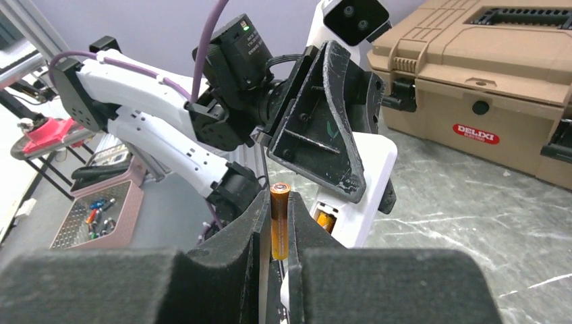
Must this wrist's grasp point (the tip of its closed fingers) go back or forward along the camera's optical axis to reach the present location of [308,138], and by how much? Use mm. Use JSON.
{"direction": "forward", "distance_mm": 71}

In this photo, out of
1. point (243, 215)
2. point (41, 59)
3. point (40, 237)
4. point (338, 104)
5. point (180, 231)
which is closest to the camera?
point (243, 215)

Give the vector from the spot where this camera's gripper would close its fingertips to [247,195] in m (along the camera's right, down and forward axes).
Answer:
(-0.071, 0.042, 0.363)

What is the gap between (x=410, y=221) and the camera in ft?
1.682

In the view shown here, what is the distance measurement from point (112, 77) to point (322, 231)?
0.394 meters

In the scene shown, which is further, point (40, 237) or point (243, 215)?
point (40, 237)

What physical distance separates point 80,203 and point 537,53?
102.5cm

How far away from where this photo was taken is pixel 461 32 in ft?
1.597

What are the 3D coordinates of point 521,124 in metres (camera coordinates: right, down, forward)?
(0.351, -0.055, 0.442)

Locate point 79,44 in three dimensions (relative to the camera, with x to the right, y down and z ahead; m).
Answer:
(-0.422, -0.232, 0.578)

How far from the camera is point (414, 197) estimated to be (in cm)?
54.4

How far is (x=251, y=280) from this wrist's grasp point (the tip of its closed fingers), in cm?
7.0

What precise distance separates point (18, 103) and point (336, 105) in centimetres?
137.6

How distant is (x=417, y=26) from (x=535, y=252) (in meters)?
0.421

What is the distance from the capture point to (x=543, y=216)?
45.4 centimetres

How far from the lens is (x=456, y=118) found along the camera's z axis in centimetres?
52.4

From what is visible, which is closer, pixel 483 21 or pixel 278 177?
pixel 483 21

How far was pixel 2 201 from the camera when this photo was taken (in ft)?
7.924

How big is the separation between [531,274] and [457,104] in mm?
276

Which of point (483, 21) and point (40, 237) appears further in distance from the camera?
point (40, 237)

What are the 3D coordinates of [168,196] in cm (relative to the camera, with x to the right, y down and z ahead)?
(-31.6, 9.1, 74.9)

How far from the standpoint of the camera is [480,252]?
445 mm

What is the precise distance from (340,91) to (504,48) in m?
0.370

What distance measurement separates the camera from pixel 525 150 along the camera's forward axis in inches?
18.53

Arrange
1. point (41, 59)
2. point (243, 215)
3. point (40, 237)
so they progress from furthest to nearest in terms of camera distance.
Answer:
point (40, 237) > point (41, 59) > point (243, 215)

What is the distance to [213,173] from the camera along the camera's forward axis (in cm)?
49.0

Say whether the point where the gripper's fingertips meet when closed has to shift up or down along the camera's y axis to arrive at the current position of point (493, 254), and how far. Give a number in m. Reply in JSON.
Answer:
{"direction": "down", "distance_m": 0.122}
